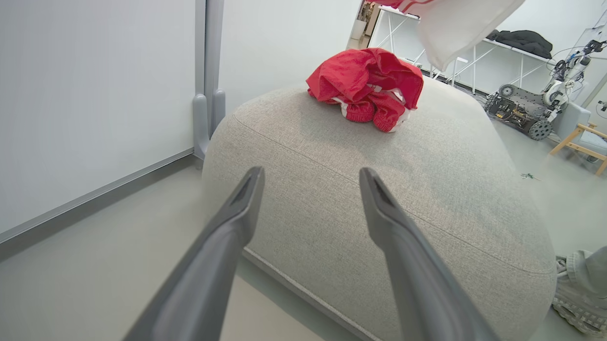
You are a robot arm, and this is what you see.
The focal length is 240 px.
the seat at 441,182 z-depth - 322 millimeters.
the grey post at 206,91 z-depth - 634 millimeters.
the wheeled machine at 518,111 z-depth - 2297 millimeters.
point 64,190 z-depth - 436 millimeters.
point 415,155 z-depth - 355 millimeters.
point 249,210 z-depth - 85 millimeters.
